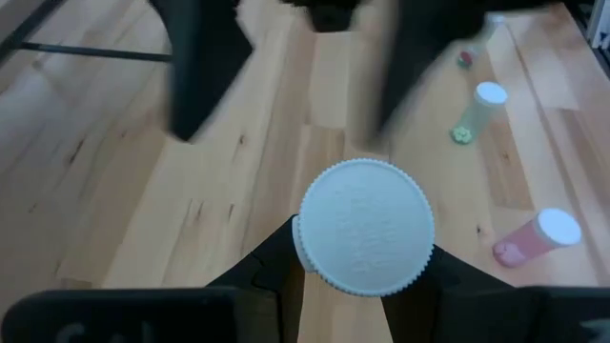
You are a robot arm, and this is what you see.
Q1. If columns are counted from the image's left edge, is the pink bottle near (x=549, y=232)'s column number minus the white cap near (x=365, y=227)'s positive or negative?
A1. positive

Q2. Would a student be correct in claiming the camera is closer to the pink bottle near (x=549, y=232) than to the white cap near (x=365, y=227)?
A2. no

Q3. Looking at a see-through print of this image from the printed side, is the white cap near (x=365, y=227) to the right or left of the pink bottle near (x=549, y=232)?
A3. left

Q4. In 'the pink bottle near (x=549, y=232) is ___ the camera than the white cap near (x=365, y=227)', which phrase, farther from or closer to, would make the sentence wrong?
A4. closer to

